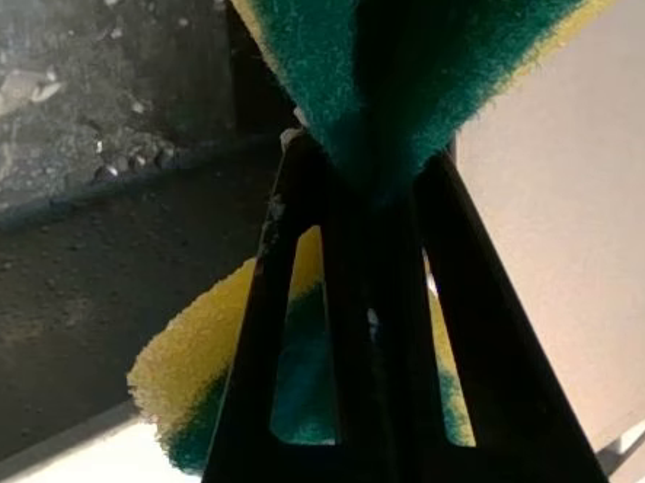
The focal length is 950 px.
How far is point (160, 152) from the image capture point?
595mm

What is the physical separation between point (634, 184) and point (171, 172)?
0.923 feet

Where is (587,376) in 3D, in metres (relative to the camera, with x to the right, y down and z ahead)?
(0.159, 0.080, 0.586)

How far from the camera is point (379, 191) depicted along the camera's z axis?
0.11 m

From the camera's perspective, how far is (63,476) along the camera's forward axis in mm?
352

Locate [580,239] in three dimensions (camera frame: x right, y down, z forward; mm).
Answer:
(145, -2, 546)

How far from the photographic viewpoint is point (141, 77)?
1.895 ft

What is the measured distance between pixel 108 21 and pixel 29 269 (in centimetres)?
16.1

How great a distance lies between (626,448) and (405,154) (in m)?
0.58

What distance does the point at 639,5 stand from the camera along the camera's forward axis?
52.7 cm

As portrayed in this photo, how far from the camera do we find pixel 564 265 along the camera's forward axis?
541mm

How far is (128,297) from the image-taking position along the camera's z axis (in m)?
0.46

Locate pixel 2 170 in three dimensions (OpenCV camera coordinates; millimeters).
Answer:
(-181, -40, 530)

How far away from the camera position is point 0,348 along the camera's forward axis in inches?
16.73

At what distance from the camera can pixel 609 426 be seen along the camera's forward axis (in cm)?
61.9
